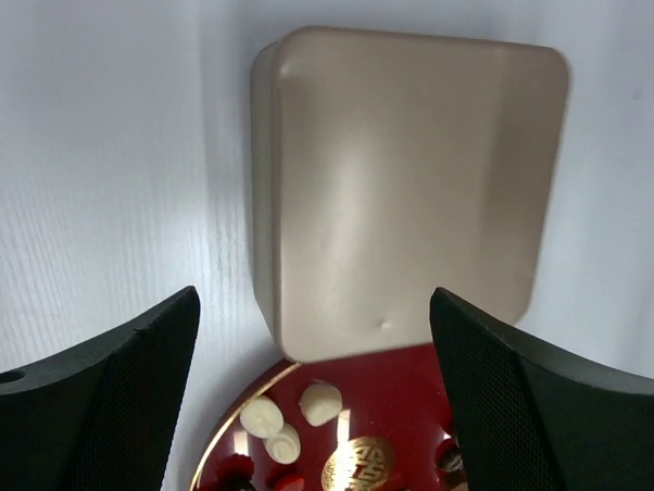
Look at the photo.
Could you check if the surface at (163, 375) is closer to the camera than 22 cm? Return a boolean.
true
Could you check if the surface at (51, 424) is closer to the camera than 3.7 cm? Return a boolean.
false
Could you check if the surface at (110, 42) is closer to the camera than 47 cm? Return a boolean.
true
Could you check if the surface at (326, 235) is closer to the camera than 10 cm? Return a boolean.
false
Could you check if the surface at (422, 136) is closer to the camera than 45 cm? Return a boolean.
true
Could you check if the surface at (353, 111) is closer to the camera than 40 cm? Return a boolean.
true
